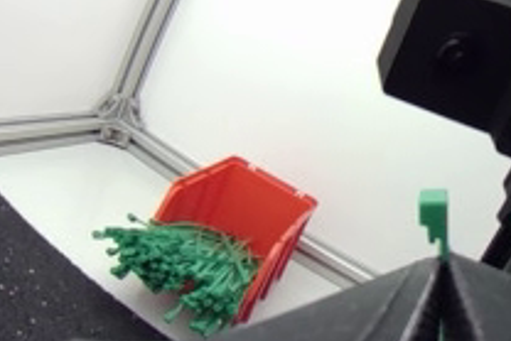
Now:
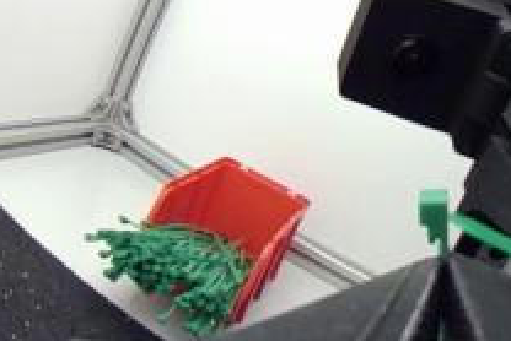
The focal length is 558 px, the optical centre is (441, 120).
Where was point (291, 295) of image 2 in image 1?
[294, 295]
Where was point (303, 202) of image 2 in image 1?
[310, 202]
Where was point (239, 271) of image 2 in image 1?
[246, 270]
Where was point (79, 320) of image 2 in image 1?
[85, 317]
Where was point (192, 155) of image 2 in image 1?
[201, 154]
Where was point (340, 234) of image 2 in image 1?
[345, 234]
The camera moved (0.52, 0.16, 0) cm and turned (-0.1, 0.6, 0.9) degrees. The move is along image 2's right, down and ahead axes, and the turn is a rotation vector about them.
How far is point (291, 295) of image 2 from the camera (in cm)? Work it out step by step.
Same point in image 1: (294, 295)
Lens distortion: too large to triangulate
Estimated depth ≈ 73.4 cm
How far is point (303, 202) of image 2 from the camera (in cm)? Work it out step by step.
Same point in image 1: (310, 202)
Lens distortion: small
Corrected for the turn = (310, 202) rotated by (0.1, -0.6, -0.9) degrees = (305, 203)
Parallax in x = 305 - 303 = 2 px, too small to triangulate
Estimated depth ≈ 74.6 cm
